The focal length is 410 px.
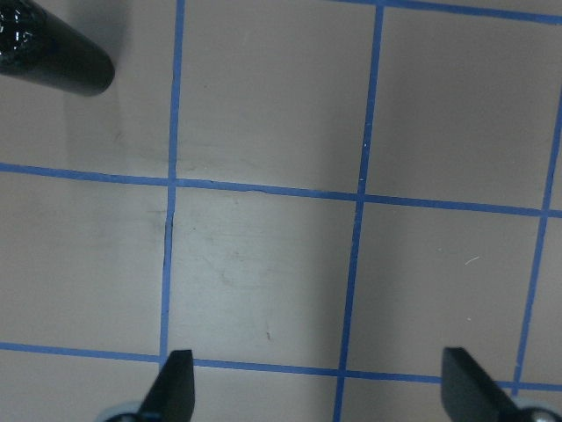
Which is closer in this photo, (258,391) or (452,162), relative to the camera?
(452,162)

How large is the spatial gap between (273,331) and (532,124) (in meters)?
0.424

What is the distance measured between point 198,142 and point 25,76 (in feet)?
0.634

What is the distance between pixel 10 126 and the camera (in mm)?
504

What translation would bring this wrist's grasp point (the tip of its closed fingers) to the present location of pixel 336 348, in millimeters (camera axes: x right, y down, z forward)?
(58, 127, 384)

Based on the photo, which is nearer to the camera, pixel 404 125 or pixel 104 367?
pixel 404 125

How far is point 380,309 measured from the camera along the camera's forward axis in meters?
0.538

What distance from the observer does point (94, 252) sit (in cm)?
52.5

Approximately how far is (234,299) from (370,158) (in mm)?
253

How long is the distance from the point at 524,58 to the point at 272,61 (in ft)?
1.021

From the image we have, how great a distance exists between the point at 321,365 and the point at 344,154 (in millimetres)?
283

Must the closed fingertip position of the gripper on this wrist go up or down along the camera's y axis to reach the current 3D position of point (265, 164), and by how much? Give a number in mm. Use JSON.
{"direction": "up", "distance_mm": 116}

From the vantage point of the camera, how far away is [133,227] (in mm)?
521

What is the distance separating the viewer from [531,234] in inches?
20.78

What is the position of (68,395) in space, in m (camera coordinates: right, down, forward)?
(-0.294, 0.251, 0.549)

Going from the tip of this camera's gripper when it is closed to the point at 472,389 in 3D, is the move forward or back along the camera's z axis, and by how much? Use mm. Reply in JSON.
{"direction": "back", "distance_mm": 39}

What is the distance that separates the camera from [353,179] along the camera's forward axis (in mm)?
517

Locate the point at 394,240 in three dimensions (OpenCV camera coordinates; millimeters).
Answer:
(142, 39, 527)

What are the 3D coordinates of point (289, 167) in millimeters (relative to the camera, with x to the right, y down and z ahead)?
(6, -54, 514)

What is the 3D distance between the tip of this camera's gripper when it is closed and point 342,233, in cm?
37.1

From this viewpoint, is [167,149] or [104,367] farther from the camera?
[104,367]

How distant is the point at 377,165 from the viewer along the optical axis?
515 mm

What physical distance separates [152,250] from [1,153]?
0.223 meters

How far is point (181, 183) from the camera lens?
1.689 ft

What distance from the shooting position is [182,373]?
131 millimetres
